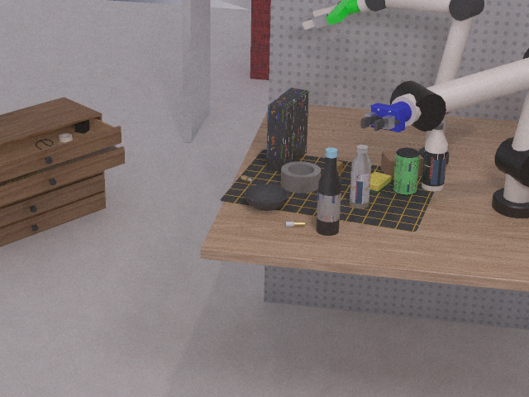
Q: please estimate depth for pixel (156, 74)
A: 21.2 feet.
Q: How much distance separates the camera from the bowl seen at (266, 197)?
A: 10.2 feet.
Q: how far between the bowl seen at (266, 197) and pixel (325, 191)
A: 0.9 feet.
